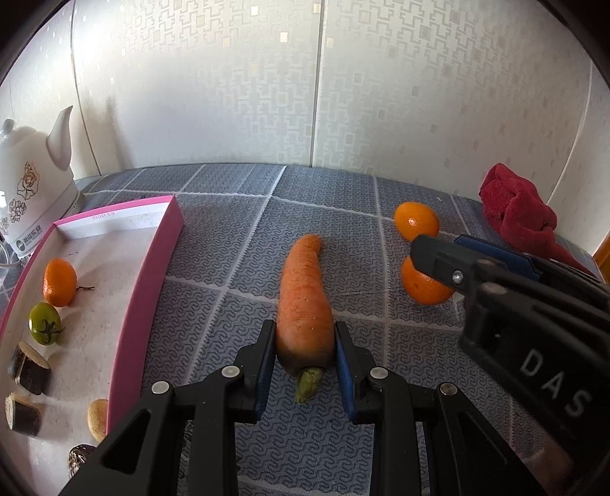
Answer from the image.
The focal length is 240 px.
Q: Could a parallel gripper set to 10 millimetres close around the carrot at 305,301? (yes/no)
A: No
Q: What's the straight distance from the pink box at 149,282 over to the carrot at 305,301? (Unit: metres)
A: I get 0.098 metres.
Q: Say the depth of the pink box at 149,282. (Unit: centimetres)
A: Around 12.4 centimetres.
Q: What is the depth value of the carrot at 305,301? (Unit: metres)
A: I'd estimate 0.114 metres.
